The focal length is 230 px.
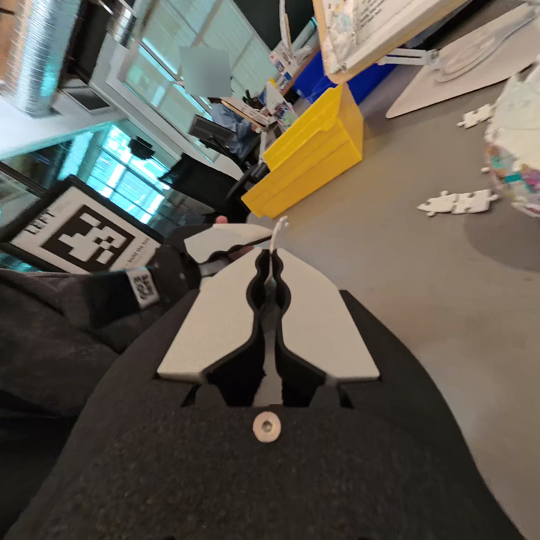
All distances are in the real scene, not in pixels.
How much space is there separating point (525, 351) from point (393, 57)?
0.480 m

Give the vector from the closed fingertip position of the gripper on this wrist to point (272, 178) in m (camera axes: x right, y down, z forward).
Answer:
(0.007, -0.194, 0.362)

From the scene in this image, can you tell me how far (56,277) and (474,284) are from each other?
0.560 metres

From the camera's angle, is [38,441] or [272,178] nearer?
[38,441]

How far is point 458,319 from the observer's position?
18.6 centimetres

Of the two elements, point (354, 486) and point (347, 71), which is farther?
point (347, 71)

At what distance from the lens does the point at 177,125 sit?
466.6cm

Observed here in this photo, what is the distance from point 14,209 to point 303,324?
5.095 m

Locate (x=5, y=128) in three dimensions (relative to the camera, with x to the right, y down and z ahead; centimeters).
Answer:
(-295.7, -158.4, 253.0)

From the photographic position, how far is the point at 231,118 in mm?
2029

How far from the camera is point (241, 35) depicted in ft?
12.584

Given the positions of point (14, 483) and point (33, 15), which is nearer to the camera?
point (14, 483)

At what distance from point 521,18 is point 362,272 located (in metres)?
0.427

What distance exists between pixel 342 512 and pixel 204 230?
19.3 cm

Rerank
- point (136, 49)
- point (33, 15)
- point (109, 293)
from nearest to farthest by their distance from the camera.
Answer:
point (109, 293), point (33, 15), point (136, 49)

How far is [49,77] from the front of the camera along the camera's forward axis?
106.62 inches

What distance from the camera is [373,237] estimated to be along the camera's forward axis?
0.308 metres

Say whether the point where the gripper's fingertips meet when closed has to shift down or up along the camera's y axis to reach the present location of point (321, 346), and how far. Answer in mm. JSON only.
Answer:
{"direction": "down", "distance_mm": 34}

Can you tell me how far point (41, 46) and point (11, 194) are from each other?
212.2 cm

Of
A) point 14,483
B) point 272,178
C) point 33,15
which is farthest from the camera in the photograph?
point 33,15

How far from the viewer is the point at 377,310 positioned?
0.245 metres

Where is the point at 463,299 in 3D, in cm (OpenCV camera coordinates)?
(16.3, 2.5, 19.1)

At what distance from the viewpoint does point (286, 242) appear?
1.596 feet

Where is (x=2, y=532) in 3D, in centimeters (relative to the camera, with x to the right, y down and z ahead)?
(-25.2, 24.8, 21.4)

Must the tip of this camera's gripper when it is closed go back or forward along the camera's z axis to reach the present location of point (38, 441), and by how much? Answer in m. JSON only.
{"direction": "forward", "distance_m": 0.109}

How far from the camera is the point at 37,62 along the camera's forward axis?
2.470 metres

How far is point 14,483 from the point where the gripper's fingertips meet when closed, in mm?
358
